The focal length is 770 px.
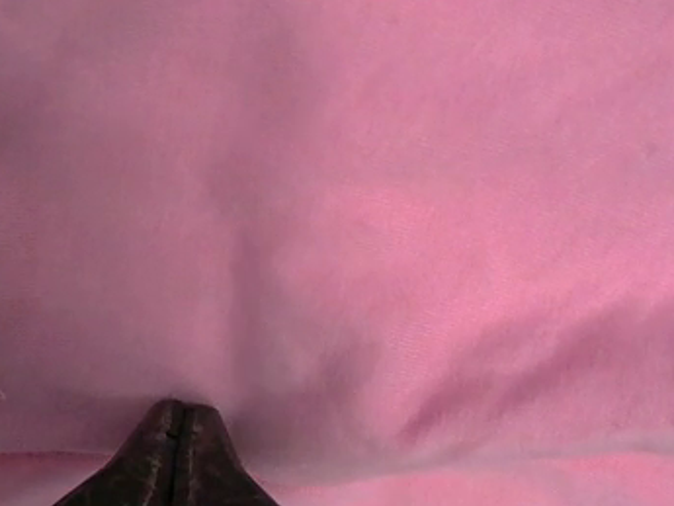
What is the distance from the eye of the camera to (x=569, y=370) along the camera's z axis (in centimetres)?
14.7

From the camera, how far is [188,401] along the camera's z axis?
0.463 feet

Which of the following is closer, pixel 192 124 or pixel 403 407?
pixel 192 124

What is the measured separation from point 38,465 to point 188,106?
0.079m

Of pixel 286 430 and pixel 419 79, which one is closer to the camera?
pixel 419 79

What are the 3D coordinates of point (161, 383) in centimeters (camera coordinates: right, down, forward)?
(-3.3, 2.4, 13.9)

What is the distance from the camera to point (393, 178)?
12.9 cm

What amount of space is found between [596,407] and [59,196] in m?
0.105

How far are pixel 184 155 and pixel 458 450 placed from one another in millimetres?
77

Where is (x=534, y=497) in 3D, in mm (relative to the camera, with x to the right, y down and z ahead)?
(41, 51, 163)

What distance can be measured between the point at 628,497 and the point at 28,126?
0.456 ft

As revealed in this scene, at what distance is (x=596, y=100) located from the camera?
0.429 feet

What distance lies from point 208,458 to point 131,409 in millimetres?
39

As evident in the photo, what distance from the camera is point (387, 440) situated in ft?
0.481

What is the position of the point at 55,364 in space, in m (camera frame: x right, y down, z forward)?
(-0.051, 0.020, 0.134)

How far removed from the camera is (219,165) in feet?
0.409

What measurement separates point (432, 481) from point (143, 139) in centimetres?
9.0

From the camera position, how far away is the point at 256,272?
0.433 ft

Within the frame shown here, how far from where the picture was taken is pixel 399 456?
150mm

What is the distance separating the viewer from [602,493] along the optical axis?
0.165 metres

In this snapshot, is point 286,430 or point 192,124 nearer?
point 192,124
